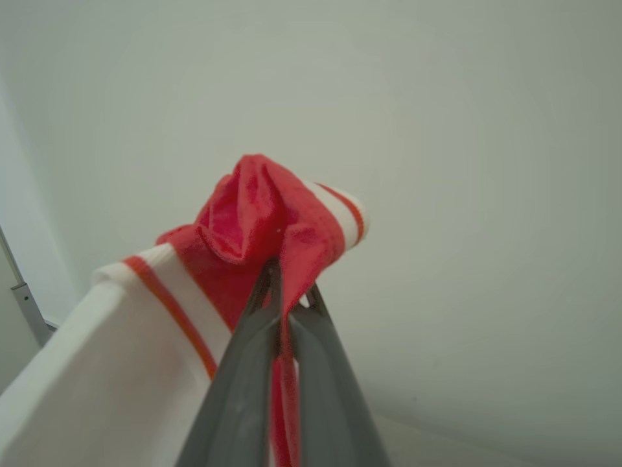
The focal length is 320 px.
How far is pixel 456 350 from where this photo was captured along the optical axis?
1.353 feet

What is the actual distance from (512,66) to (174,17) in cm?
42.9

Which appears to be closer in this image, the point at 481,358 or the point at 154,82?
the point at 481,358

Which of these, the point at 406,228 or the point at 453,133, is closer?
the point at 453,133

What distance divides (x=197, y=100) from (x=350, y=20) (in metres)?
0.23

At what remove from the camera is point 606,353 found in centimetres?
34.0

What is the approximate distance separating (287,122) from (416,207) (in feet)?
0.64

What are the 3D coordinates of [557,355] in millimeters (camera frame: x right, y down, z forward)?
(287, 142, 361)

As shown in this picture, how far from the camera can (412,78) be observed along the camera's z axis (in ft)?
1.15

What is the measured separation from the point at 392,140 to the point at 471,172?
0.304 feet

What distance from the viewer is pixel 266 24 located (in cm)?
40.2

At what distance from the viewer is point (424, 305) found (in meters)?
0.42

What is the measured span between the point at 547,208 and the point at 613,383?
8.62 inches

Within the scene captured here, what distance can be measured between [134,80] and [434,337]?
1.942 ft

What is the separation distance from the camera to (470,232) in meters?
0.37

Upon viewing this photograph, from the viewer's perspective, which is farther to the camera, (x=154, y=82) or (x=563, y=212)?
(x=154, y=82)

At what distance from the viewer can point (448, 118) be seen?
0.35 m

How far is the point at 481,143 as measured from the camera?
0.34 m

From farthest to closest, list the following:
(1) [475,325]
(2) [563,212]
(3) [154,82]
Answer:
(3) [154,82]
(1) [475,325]
(2) [563,212]

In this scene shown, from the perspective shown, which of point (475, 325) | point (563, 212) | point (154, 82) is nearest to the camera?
point (563, 212)

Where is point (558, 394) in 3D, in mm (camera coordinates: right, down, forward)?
(302, 194, 371)

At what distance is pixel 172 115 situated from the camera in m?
0.49

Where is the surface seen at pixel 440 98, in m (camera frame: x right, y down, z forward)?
(0.135, -0.141, 0.346)
